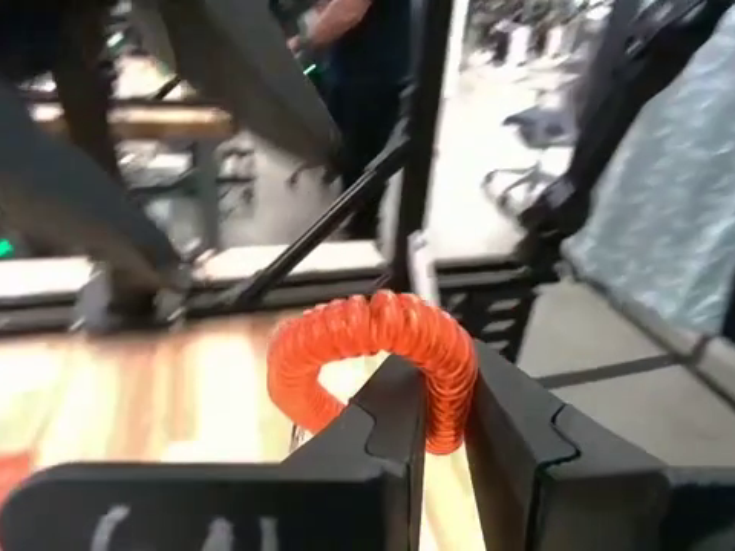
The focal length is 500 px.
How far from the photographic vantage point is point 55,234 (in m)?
0.093

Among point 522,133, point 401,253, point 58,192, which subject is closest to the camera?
point 58,192

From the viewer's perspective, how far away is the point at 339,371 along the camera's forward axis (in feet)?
2.019

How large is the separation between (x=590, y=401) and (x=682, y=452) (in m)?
0.359

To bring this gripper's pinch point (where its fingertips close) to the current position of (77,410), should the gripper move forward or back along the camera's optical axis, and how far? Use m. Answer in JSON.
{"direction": "forward", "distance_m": 0.423}

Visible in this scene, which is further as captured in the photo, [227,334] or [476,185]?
[476,185]

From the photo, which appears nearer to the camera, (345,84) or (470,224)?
(345,84)

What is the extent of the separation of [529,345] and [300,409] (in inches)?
90.78

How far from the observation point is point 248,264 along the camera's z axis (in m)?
0.801

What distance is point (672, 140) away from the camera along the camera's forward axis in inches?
102.19

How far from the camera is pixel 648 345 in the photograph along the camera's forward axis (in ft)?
7.614

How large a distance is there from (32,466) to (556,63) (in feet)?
15.917

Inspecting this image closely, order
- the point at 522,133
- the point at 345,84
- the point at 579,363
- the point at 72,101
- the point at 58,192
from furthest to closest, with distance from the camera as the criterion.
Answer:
1. the point at 522,133
2. the point at 579,363
3. the point at 345,84
4. the point at 72,101
5. the point at 58,192

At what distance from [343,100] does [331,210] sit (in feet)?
4.726

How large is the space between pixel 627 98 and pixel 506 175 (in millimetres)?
3561

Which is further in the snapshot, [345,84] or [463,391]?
[345,84]

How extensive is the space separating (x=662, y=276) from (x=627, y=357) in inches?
30.12

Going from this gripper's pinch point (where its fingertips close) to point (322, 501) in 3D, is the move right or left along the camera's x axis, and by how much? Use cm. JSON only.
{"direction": "left", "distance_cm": 2.2}

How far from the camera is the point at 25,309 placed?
652 millimetres

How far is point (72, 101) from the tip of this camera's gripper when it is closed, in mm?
474

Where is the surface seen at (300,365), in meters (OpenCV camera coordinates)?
(-0.012, 0.017, 0.096)

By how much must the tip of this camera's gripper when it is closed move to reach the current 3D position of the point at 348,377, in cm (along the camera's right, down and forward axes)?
(-4.1, 10.3, 49.6)

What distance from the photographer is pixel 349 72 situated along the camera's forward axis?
6.312 feet

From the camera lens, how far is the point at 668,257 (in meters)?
2.659

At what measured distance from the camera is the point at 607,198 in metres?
3.007

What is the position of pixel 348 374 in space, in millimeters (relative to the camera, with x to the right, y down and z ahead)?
(-22, 121, 610)

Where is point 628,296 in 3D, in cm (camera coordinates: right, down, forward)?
(158.2, 12.5, 288.2)
